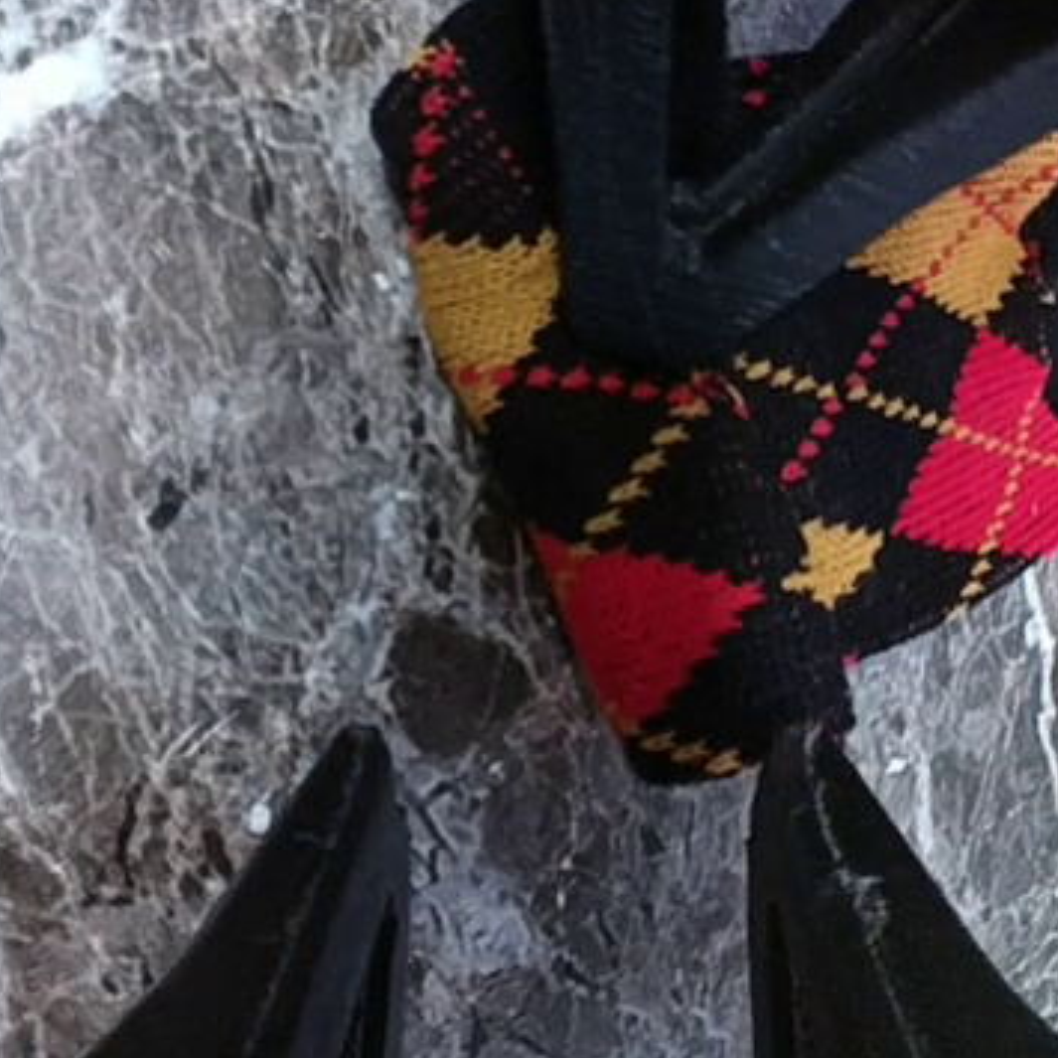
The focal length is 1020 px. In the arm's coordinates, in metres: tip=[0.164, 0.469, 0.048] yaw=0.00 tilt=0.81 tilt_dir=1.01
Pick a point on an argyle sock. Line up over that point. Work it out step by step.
Argyle sock: pixel (755, 523)
Going straight down, the gripper lands at: (431, 704)
Offset right in the picture ≈ 0.025 m
Offset up in the picture ≈ 0.020 m
Picture right, in the arm's axes = (cos(yaw), sin(yaw)) = (cos(0.00), sin(0.00)) = (1.000, 0.000)
Picture up, in the arm's axes = (-sin(yaw), cos(yaw)) = (0.000, 1.000)
Move = offset right × picture right + offset up × picture up = 0.025 × (1.000, 0.000) + 0.020 × (0.000, 1.000) = (0.025, 0.020) m
Goal = tip + move = (0.164, 0.469) + (0.025, 0.020) = (0.189, 0.489) m
Distance to move = √(0.025² + 0.020²) = 0.032 m
Lined up to begin with (within 0.02 m)? 0.032 ≥ 0.02, so no
